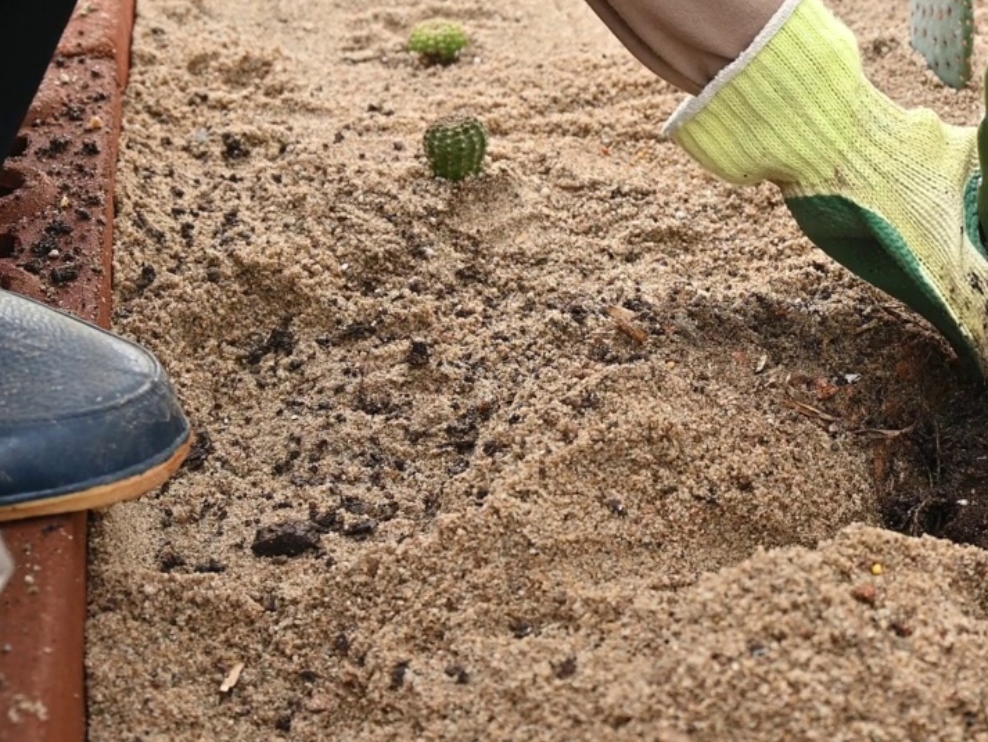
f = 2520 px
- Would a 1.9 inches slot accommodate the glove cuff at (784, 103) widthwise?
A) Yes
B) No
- B
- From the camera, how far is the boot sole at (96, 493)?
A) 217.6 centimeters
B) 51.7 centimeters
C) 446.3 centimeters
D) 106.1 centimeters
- D
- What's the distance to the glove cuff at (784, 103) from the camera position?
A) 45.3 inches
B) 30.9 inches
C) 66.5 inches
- A
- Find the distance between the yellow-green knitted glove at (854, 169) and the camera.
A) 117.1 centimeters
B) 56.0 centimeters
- A
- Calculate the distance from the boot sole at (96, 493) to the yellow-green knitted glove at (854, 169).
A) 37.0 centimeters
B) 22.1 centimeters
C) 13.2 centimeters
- A
